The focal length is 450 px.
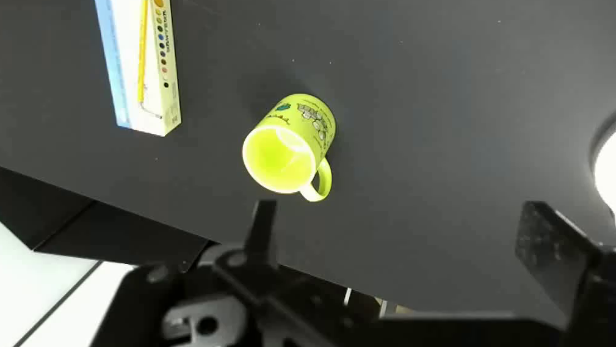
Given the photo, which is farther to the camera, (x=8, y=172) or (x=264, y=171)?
(x=8, y=172)

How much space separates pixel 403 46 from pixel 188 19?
26.2 cm

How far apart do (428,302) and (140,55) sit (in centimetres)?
53.1

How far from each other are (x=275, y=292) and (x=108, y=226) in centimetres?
133.8

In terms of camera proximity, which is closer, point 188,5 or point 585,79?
point 585,79

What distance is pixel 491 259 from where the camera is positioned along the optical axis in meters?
0.604

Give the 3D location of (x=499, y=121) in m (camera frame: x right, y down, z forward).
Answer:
(0.216, -0.059, 0.501)

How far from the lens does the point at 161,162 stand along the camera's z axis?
2.252ft

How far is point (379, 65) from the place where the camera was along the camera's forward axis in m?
0.507

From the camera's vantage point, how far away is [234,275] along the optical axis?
10.9cm

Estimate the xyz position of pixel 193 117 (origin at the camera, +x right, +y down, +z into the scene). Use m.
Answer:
(-0.158, -0.078, 0.623)

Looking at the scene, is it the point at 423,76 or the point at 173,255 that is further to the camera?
the point at 173,255

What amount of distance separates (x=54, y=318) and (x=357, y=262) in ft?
3.027

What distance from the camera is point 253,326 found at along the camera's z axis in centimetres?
10.3

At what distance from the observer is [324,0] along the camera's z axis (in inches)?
19.17

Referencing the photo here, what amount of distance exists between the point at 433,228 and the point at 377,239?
82 millimetres

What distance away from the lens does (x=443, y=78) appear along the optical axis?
49.3 centimetres

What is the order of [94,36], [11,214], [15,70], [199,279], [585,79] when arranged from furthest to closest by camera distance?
[11,214], [15,70], [94,36], [585,79], [199,279]

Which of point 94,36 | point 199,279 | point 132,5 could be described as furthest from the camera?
point 94,36

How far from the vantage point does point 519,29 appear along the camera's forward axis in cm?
44.6

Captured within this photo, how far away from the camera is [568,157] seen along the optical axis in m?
0.500

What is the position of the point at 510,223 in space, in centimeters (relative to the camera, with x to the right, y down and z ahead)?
(25.7, 6.4, 56.7)

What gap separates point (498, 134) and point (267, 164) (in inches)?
10.59
